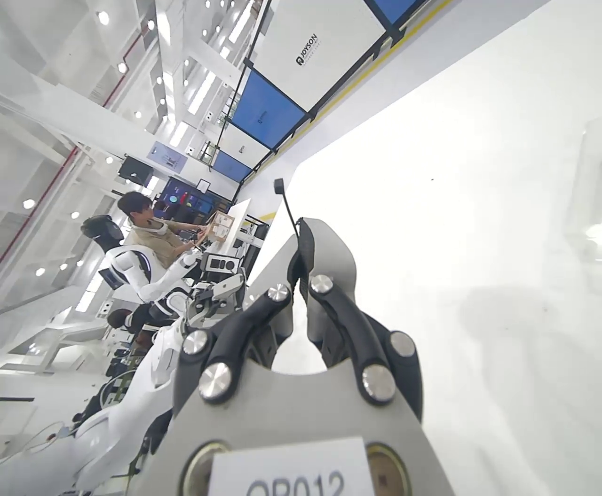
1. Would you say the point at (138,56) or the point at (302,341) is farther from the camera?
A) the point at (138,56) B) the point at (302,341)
A)
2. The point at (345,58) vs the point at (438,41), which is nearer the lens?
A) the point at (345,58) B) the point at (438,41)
B)
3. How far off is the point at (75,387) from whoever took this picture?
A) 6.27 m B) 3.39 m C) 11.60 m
B)
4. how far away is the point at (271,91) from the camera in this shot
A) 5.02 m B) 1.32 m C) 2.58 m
C)
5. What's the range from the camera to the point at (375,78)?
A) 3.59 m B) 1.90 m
B)
